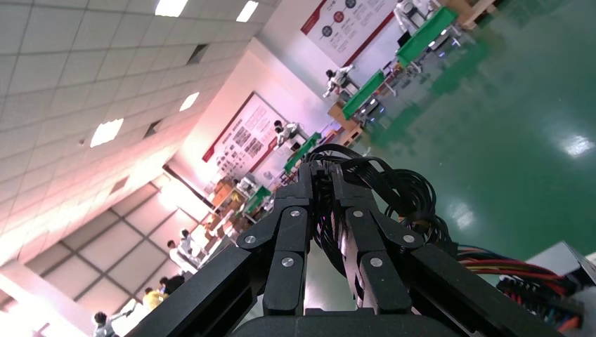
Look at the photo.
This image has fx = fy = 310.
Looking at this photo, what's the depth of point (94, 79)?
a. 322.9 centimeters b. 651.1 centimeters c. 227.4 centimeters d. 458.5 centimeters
a
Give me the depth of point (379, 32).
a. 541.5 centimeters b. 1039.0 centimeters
a
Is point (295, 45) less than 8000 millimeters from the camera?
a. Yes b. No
a
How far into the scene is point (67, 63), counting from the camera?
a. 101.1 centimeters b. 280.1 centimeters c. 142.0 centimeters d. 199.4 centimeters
b
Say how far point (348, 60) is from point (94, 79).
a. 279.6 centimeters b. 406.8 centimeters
b
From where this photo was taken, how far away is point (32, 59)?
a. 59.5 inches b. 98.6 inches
b
